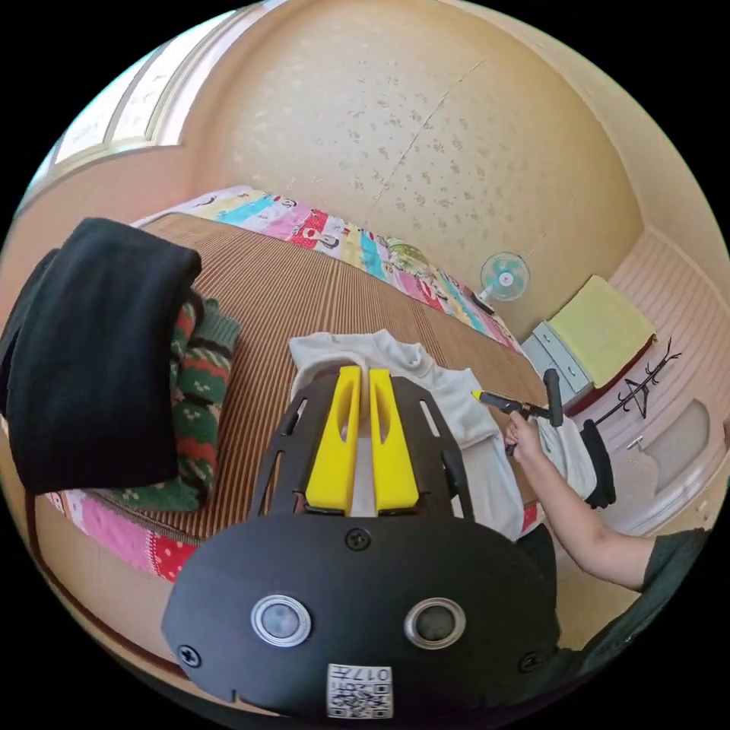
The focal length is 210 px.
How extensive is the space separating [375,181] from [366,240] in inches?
17.85

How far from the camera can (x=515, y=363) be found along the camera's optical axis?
3.358 feet

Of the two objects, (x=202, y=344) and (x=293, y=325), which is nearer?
(x=202, y=344)

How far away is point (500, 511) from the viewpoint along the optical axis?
1.136 ft

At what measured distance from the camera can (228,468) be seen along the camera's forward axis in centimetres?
21.3

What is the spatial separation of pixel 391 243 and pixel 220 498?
1476mm

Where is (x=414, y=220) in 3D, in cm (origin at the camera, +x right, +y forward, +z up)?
(31.6, 123.7, 105.2)

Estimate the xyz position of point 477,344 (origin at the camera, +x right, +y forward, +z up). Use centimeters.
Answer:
(49.1, 88.9, 12.8)

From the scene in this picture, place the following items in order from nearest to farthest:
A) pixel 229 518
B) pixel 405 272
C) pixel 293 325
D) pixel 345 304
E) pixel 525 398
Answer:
pixel 229 518, pixel 293 325, pixel 345 304, pixel 525 398, pixel 405 272

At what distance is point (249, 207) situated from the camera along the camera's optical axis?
75.8cm

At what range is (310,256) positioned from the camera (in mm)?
657

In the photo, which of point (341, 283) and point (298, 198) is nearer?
point (341, 283)

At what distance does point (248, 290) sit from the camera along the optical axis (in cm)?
42.6

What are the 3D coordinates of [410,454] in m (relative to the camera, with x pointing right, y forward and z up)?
(0.015, 0.076, -0.030)

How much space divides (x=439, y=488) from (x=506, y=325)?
2.389 metres

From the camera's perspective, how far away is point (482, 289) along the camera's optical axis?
162.6 cm

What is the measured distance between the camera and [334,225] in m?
1.057

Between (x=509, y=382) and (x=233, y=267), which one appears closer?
(x=233, y=267)

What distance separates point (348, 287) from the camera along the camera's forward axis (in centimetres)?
64.0

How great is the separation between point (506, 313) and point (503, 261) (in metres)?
0.771

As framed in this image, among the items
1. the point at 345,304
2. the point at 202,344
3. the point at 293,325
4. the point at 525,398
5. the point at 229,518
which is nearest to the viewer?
the point at 229,518

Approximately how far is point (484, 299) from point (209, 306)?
69.43 inches

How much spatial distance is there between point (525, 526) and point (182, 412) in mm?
718
